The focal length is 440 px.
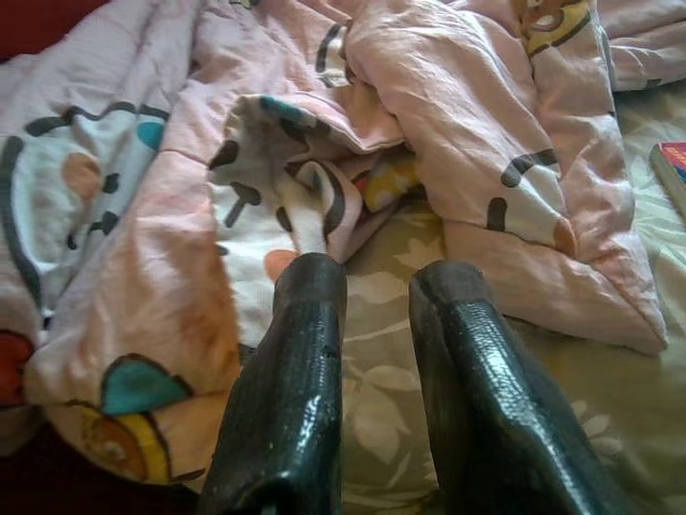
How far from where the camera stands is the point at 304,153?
26.7cm

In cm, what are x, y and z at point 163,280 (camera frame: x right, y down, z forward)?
(-10.5, 1.5, 24.6)

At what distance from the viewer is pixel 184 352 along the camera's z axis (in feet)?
0.77

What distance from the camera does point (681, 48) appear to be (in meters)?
0.35

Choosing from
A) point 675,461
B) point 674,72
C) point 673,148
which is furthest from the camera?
point 674,72

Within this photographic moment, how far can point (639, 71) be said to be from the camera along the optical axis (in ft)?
1.09

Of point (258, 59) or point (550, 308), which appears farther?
point (258, 59)

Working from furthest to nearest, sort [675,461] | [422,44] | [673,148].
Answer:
[673,148]
[422,44]
[675,461]

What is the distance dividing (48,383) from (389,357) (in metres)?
0.20

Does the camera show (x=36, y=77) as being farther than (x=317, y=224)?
Yes

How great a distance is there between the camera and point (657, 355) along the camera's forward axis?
0.23m

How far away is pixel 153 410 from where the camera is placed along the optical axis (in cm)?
23.4

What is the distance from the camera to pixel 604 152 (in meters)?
0.26

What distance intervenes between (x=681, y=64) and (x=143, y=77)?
0.45m

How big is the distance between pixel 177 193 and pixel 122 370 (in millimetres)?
113

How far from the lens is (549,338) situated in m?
0.24

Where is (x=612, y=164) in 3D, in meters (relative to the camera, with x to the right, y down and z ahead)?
(0.160, -0.054, 0.255)

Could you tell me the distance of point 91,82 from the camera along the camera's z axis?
337 mm

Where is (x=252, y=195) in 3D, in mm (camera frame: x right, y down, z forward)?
(-53, -34, 246)

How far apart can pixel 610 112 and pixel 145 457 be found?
0.34m

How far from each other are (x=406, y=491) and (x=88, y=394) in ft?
0.67

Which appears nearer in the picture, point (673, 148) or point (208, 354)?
point (208, 354)

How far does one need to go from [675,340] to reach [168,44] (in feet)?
1.52
